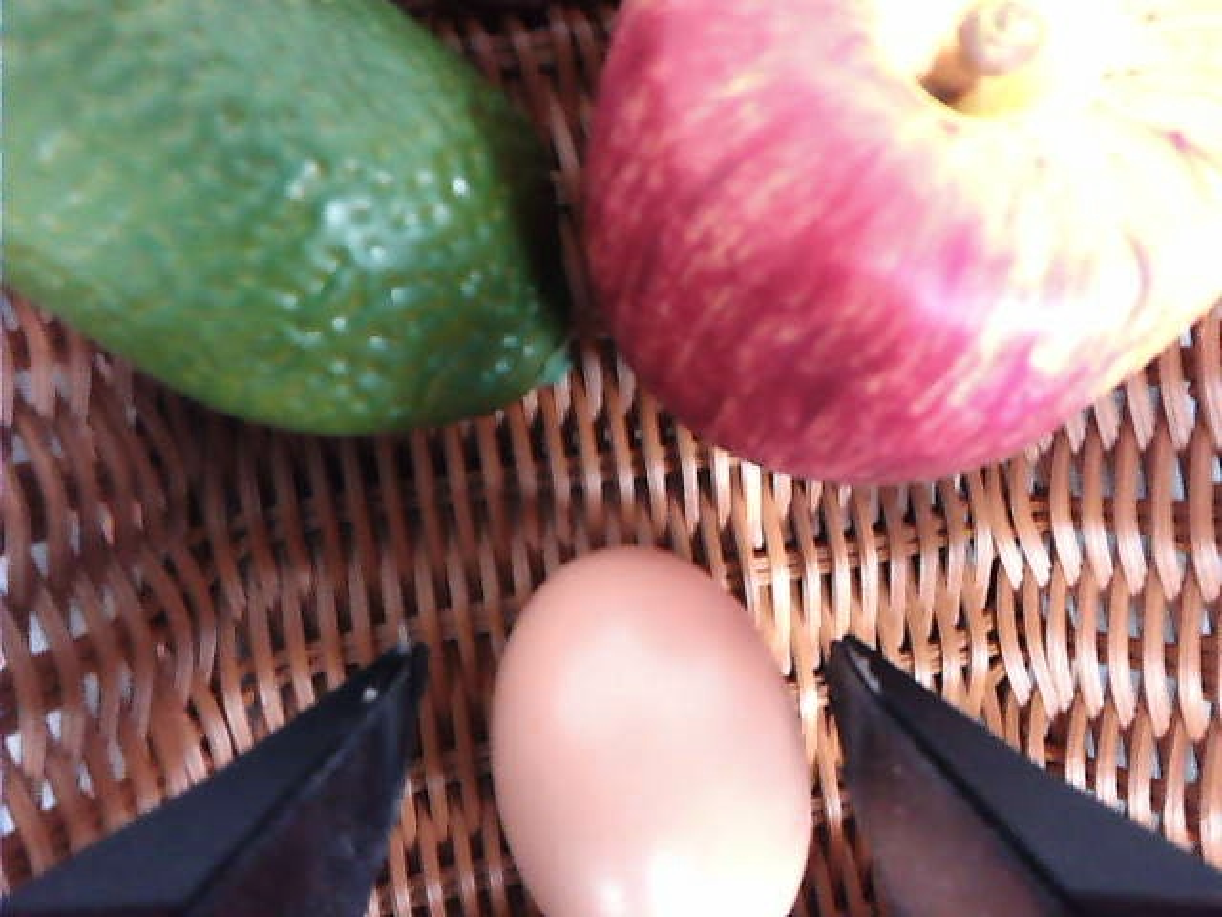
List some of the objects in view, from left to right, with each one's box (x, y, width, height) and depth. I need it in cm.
brown wicker basket: [0, 4, 1222, 911]; 13.2 cm
green avocado: [2, 0, 565, 434]; 8.4 cm
brown egg: [491, 548, 320, 369]; 10.8 cm
red apple: [586, 0, 636, 481]; 7.0 cm

